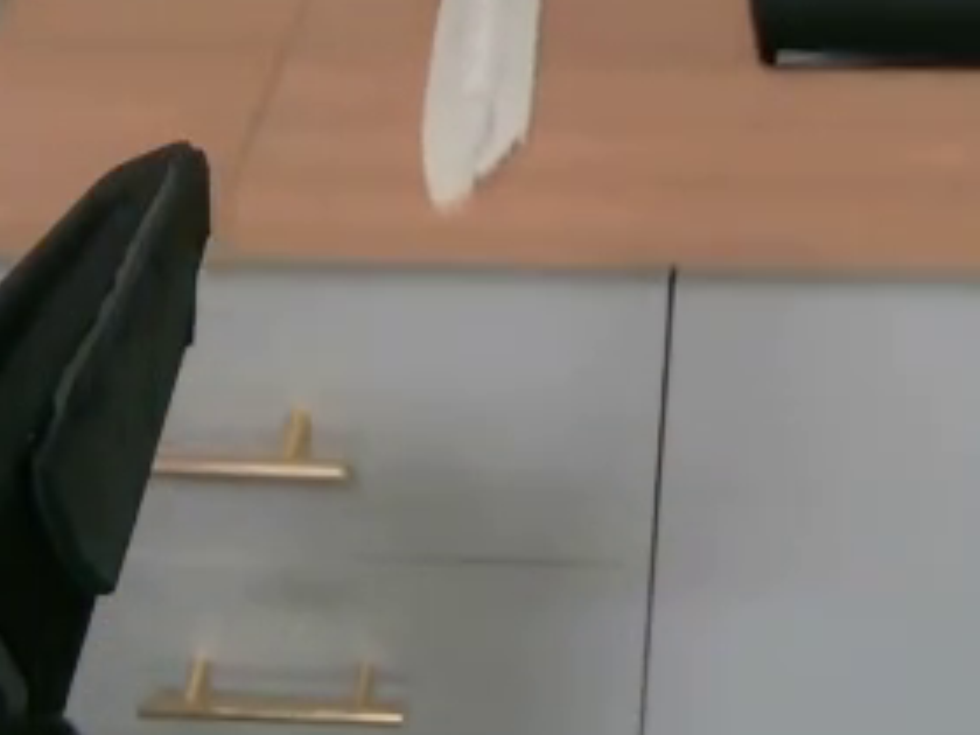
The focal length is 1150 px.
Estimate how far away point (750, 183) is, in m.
0.400
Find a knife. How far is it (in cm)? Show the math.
Location: (484, 75)
Opposite edges: (437, 14), (538, 26)
Span in pixels = √((538 − 437)² + (26 − 14)²) = 102 px
Physical span ≈ 4.0 cm
Distance from the camera = focal length × physical span ÷ span in pixels = 1150 × 4.0 ÷ 102 = 45.1 cm
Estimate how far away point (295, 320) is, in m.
0.443
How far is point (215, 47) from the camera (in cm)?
46.4
